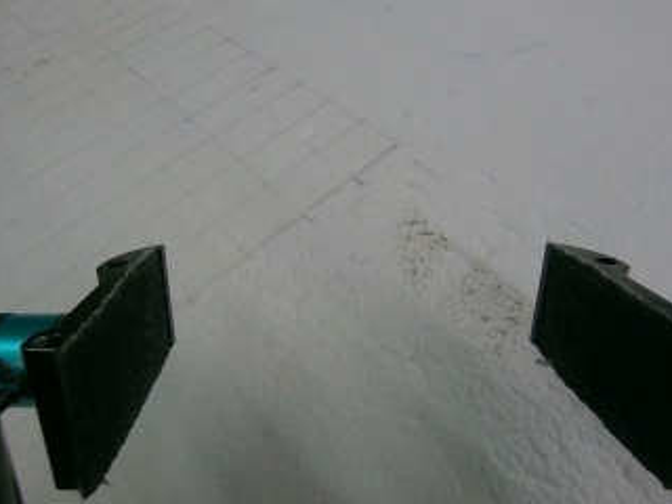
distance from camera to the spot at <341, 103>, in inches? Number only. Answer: 7.6
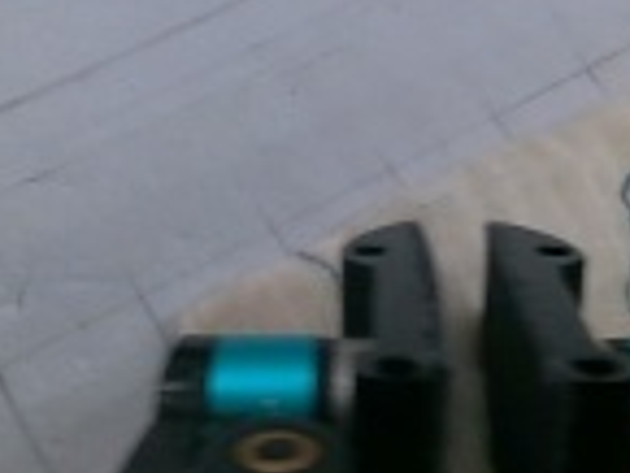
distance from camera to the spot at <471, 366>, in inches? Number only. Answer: 4.0
